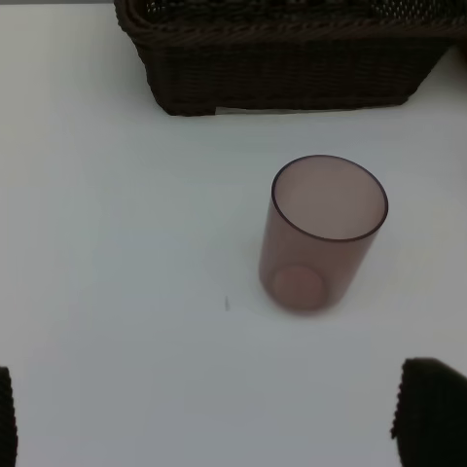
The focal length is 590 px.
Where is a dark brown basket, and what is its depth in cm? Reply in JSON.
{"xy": [292, 73], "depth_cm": 49.5}
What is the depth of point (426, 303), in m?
0.419
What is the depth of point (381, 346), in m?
0.396
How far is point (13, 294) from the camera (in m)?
0.410
